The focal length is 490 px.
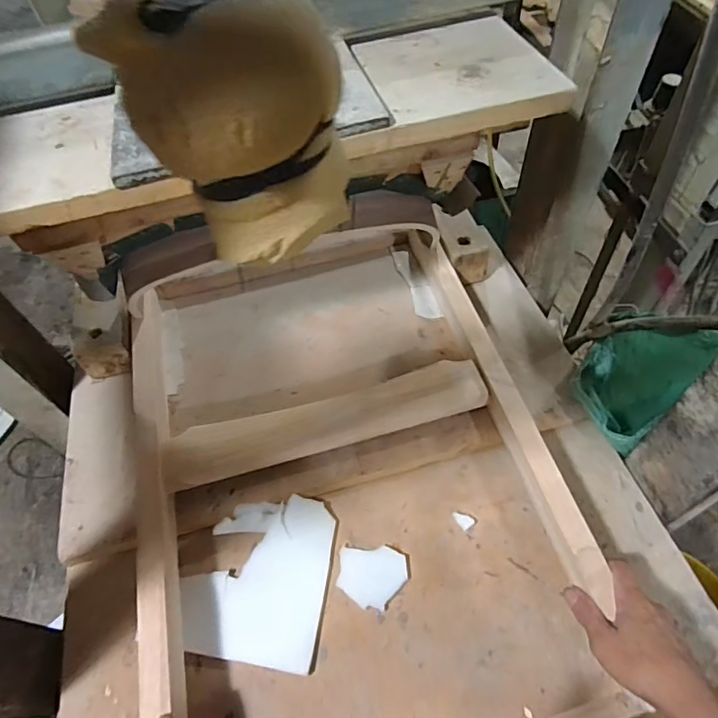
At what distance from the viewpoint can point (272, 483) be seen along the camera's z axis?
66.1cm

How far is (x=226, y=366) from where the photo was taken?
757 mm

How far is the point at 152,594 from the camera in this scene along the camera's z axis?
52.7cm

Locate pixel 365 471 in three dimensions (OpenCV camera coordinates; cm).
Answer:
(0.9, 15.4, 66.1)

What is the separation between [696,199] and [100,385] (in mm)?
1078

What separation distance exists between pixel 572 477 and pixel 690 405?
0.595 ft

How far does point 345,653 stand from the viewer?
56.1 cm

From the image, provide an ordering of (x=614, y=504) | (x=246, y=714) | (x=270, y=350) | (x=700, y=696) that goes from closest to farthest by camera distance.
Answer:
(x=700, y=696), (x=246, y=714), (x=614, y=504), (x=270, y=350)

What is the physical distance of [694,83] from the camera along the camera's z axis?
0.446m

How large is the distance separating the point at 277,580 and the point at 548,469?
14.07 inches

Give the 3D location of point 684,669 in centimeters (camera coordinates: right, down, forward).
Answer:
(28.6, 27.4, 42.6)

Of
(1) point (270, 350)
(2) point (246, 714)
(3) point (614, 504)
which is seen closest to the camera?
(2) point (246, 714)

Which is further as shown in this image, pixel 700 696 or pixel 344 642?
pixel 344 642

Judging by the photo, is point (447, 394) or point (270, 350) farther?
point (270, 350)

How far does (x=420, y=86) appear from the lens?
0.489 metres

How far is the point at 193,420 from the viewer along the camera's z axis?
28.59 inches

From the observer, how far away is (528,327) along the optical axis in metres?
0.780

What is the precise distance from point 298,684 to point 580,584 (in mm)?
332

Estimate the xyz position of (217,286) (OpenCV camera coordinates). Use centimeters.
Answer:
(-25.5, -12.9, 87.3)

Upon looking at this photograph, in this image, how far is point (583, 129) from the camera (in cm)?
60.3

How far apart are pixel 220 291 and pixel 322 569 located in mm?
513

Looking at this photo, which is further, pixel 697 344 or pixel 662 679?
pixel 697 344

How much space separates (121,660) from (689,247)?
1.127 m
